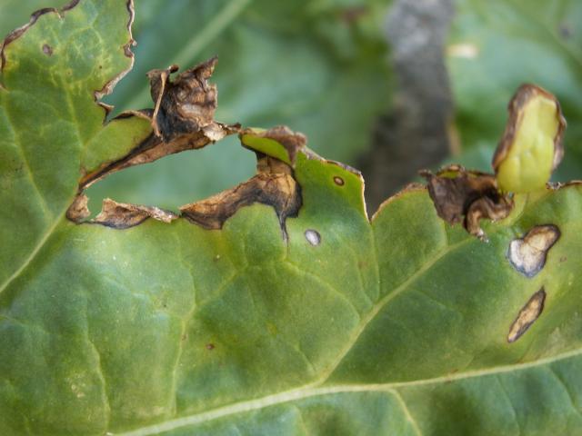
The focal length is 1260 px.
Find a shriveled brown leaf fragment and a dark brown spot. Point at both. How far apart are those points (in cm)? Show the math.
Shriveled brown leaf fragment: at (174, 119), depth ~ 27.0 cm
Dark brown spot: at (250, 193), depth ~ 27.5 cm
Gap across the image ~ 2.3 cm
Depth gap = 27.5 - 27.0 = 0.5 cm
Distance = sqrt(gap across the image**2 + depth gap**2) = sqrt(2.3**2 + 0.5**2) = 2.4 cm
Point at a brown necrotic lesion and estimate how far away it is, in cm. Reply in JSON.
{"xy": [526, 315], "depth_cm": 27.7}
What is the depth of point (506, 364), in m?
0.279
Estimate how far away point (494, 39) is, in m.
0.414
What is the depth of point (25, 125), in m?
0.271
